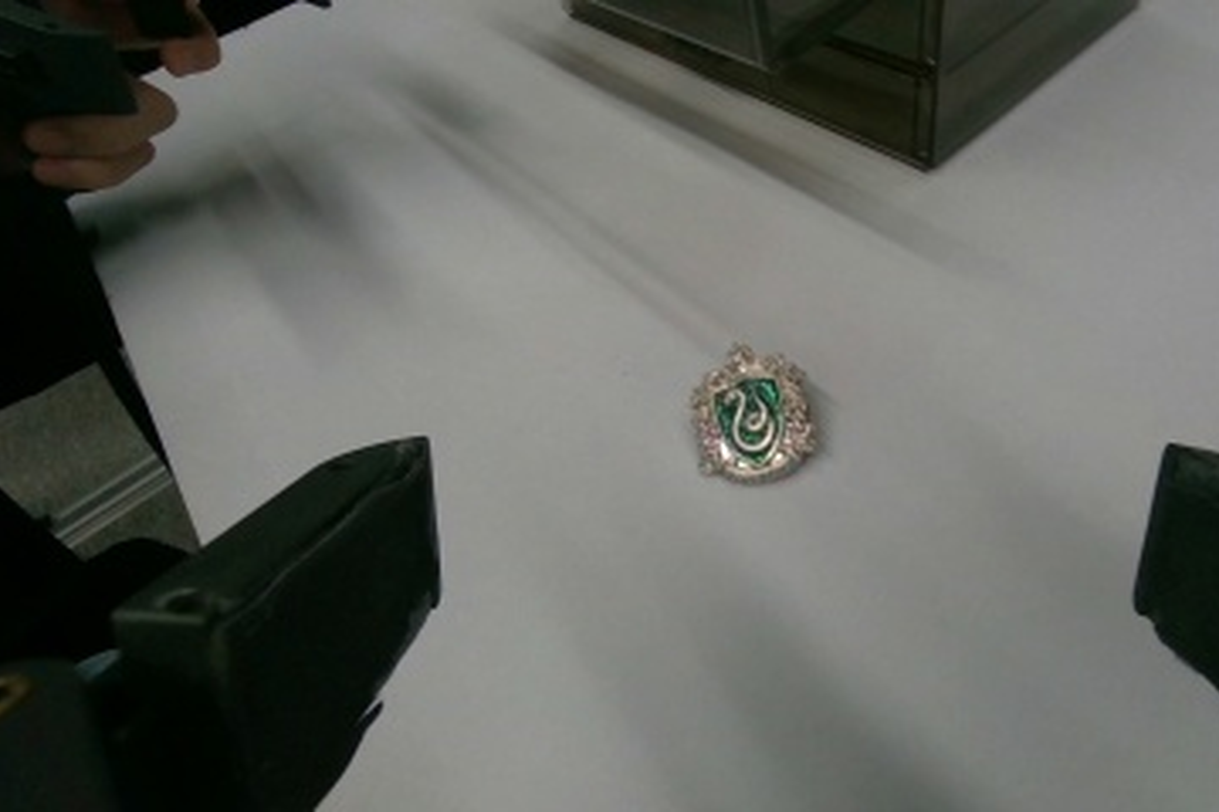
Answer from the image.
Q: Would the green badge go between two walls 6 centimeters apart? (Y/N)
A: Y
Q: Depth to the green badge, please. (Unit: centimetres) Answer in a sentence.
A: The distance from the camera to the green badge is 20.0 centimeters.
